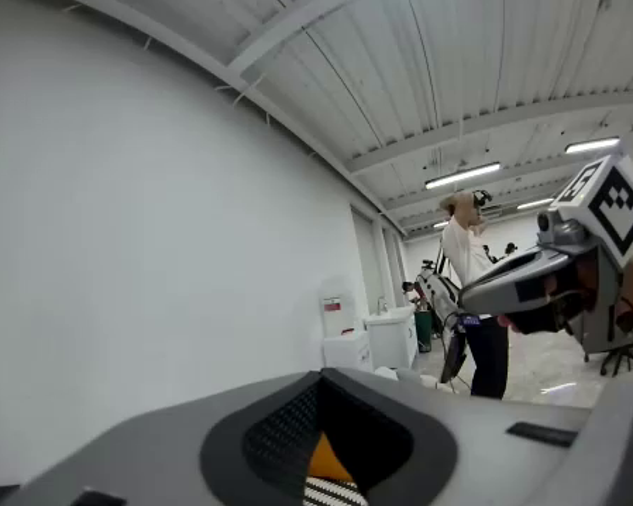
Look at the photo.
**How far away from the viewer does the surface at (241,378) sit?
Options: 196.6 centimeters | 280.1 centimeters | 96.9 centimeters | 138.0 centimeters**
96.9 centimeters

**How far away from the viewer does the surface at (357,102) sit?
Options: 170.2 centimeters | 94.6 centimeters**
170.2 centimeters

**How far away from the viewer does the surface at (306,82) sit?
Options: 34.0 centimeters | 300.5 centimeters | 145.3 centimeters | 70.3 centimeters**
145.3 centimeters

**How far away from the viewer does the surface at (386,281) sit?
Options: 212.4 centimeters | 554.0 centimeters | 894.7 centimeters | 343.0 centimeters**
343.0 centimeters

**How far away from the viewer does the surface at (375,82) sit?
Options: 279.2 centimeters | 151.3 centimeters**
151.3 centimeters

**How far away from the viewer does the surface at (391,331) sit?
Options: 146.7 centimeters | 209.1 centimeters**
209.1 centimeters

